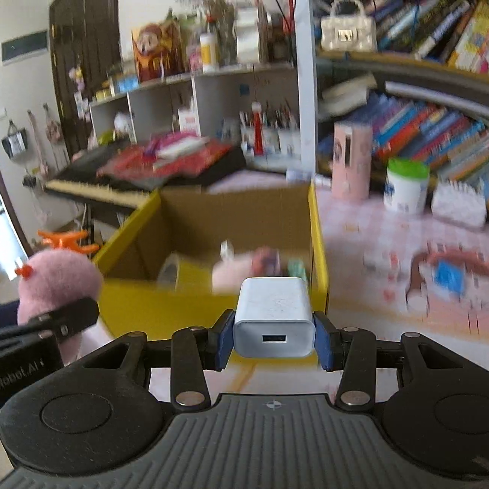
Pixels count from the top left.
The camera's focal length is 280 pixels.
In three-dimensional space, how far apart are the pink checked tablecloth at [413, 233] and the tape roll at [170, 269]?
a: 3134 millimeters b: 824 millimeters c: 1607 millimeters d: 422 millimeters
d
Compare the pink checked tablecloth at [413, 233] with the white USB charger at [274, 320]: which one is closer to the camera?
a: the white USB charger b: the pink checked tablecloth
a
Edge to edge, how wide is the white USB charger at [274, 320]?
34 millimeters
How far away from the viewer does the tape roll at [170, 269] sit?
a: 995 millimeters b: 454 millimeters c: 672 millimeters d: 306 millimeters
d
